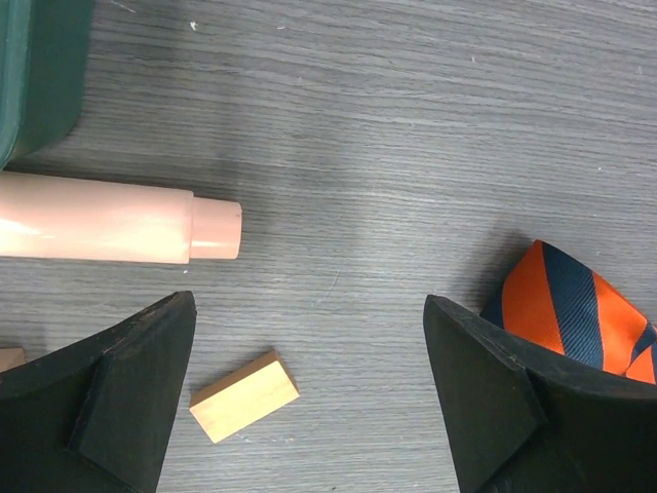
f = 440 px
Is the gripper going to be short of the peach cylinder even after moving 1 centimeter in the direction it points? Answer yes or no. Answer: Yes.
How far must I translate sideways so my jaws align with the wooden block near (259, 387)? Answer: 2.5 centimeters left.
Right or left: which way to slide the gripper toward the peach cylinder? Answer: Left.
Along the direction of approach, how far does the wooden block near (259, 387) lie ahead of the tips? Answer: Approx. 0.7 centimeters.
